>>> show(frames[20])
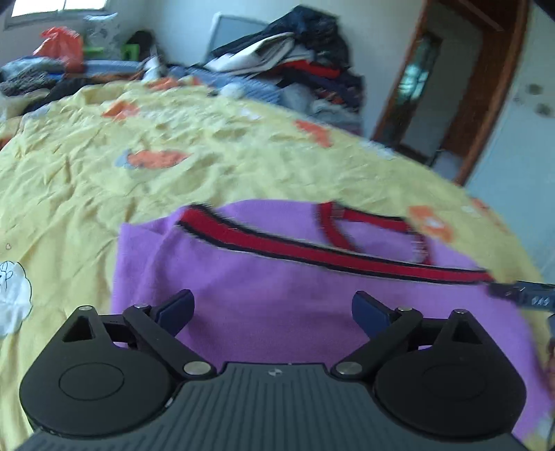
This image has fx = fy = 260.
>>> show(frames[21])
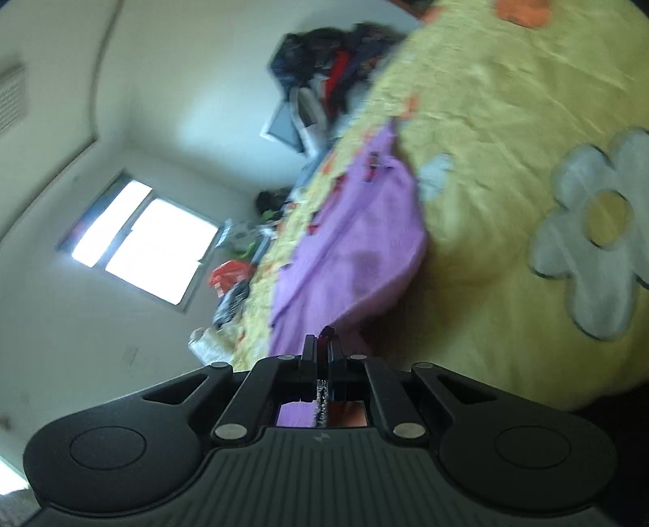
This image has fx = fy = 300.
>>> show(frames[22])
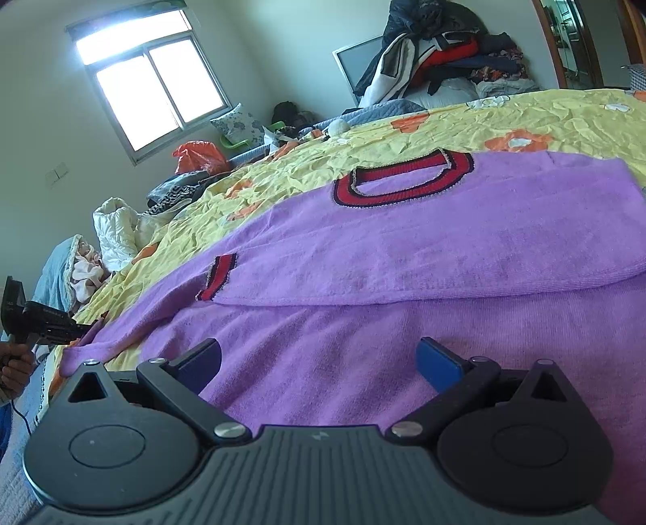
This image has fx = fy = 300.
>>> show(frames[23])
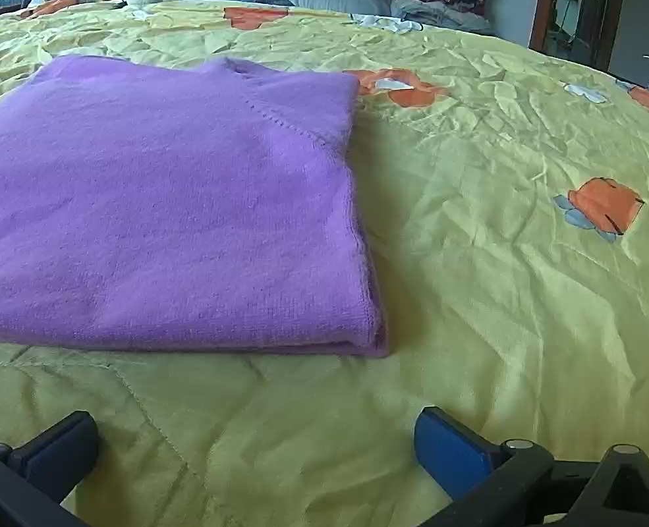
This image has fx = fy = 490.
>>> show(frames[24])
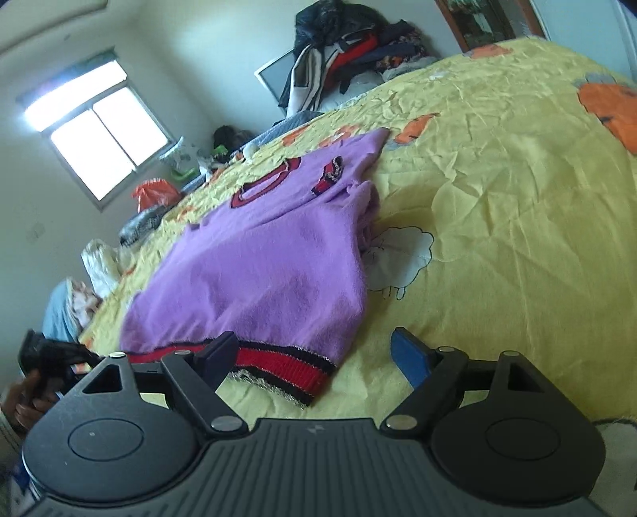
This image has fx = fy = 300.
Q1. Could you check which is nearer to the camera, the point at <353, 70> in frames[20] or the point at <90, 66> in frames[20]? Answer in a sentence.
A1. Between the point at <353, 70> in frames[20] and the point at <90, 66> in frames[20], the one that comes first in depth is the point at <90, 66> in frames[20].

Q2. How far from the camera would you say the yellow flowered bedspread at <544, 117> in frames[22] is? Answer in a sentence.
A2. The yellow flowered bedspread at <544, 117> in frames[22] sits 31.6 cm from the camera.

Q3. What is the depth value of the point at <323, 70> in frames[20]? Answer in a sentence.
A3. Along the camera's viewing axis, the point at <323, 70> in frames[20] is 158.3 cm out.

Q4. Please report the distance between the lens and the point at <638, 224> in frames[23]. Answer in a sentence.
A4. By my estimate, the point at <638, 224> in frames[23] is 26.6 cm from the camera.

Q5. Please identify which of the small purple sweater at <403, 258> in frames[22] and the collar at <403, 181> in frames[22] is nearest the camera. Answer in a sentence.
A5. Between the small purple sweater at <403, 258> in frames[22] and the collar at <403, 181> in frames[22], the one that comes first in depth is the small purple sweater.

